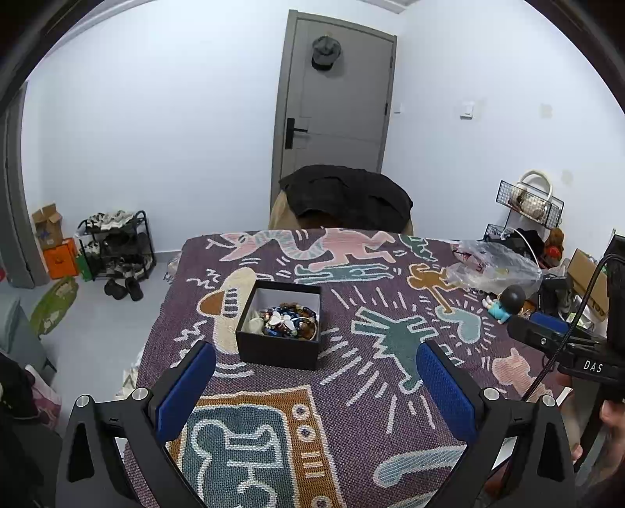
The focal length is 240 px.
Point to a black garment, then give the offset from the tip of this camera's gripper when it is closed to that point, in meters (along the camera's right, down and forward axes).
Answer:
(347, 199), offset (0.115, -0.286, 0.677)

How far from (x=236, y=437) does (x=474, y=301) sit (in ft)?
1.766

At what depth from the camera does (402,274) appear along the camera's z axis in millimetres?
536

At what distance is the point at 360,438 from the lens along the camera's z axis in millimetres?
221

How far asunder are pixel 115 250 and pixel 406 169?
2.217 m

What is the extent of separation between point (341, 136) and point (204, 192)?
1109 millimetres

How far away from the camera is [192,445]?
18.5 cm

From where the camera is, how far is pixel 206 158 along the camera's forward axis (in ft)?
4.737

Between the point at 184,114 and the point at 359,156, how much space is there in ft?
4.458

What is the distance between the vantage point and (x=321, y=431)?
8.91 inches

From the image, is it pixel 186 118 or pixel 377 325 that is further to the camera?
pixel 186 118

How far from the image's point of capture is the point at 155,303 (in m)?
1.359

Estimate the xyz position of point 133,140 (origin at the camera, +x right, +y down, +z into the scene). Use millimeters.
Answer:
(-1312, -951, 1167)

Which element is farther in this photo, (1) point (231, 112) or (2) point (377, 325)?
(1) point (231, 112)

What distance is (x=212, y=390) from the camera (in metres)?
0.253

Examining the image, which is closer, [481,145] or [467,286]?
[467,286]

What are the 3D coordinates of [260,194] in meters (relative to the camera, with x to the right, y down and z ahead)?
(-0.407, -0.581, 1.713)

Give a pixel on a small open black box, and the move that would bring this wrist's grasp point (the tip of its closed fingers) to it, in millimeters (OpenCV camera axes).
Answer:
(278,347), offset (-43, 57, 149)

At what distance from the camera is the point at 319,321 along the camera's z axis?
30.3 centimetres
